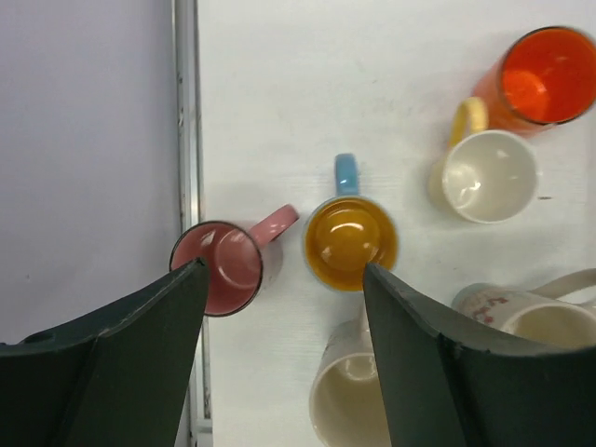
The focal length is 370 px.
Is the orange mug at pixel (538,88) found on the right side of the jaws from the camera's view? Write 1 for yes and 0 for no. 1
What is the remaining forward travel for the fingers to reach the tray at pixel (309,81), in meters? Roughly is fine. Estimated 0.32 meters.
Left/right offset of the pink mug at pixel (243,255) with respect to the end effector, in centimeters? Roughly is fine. Estimate: 6 centimeters to the left.
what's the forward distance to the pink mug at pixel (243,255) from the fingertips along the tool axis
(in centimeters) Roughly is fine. The pink mug at pixel (243,255): 17 centimeters.
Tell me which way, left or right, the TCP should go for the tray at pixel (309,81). For the tray at pixel (309,81), it's right.
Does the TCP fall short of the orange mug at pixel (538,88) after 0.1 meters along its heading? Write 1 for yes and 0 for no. 1
